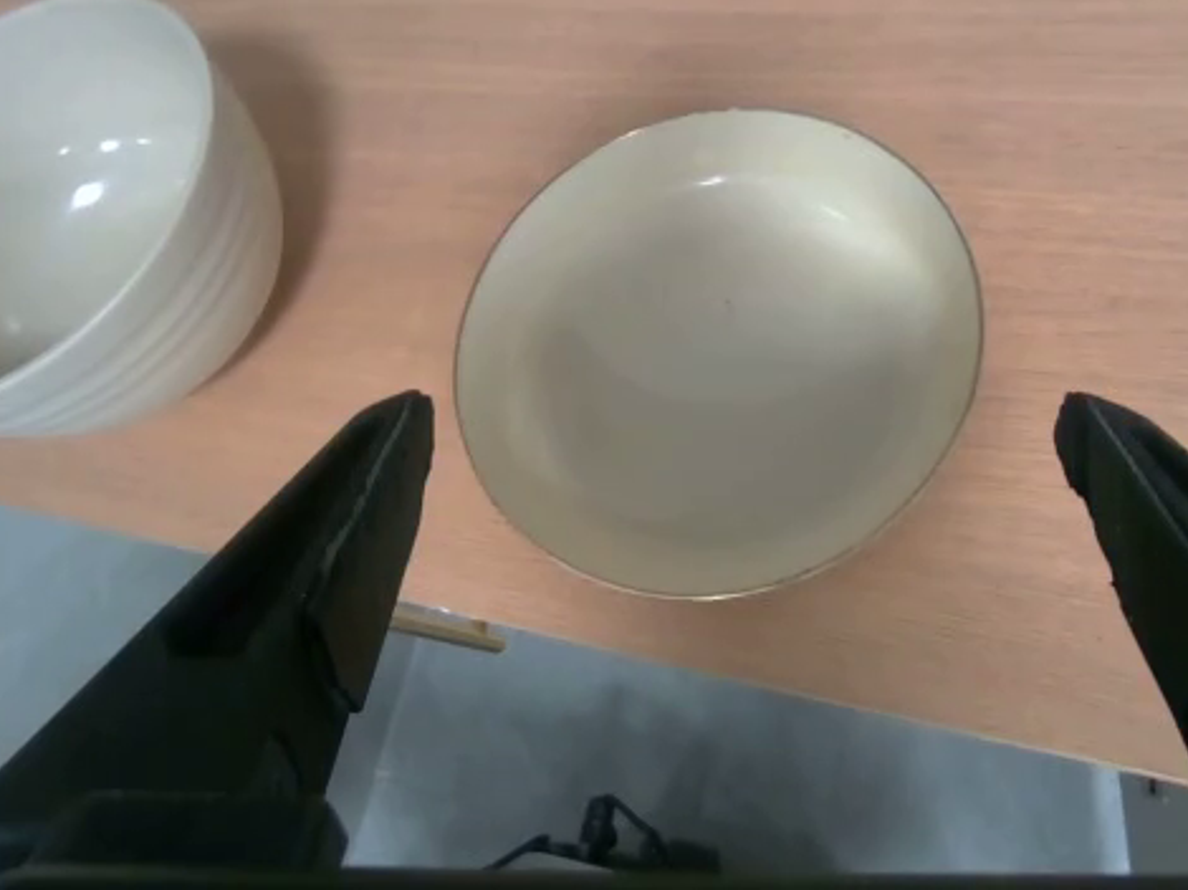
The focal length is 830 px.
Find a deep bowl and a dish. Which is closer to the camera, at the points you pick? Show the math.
Deep bowl: at (59, 208), depth ≈ 29.6 cm
Dish: at (719, 347), depth ≈ 23.6 cm
Comparison: 23.6 < 29.6
Closer to the camera: dish
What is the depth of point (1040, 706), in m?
0.183
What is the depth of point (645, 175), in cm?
25.4
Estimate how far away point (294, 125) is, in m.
0.315
